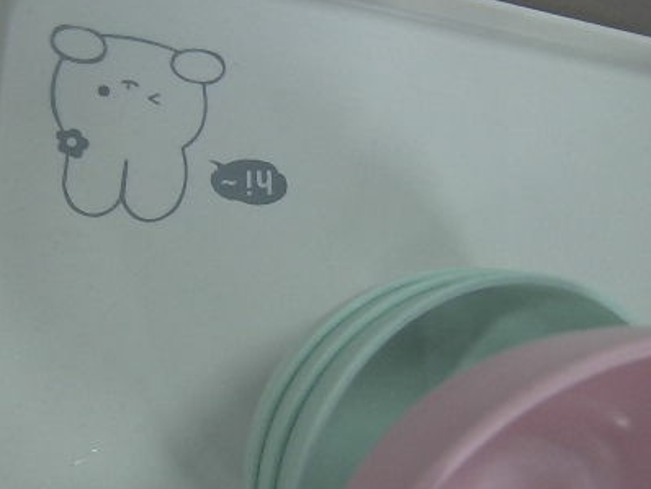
The depth at point 604,102 is 0.330 meters.
From the viewpoint of this photo, point 534,270 is 0.320 meters away.
The depth at point 38,355 is 0.253 meters.
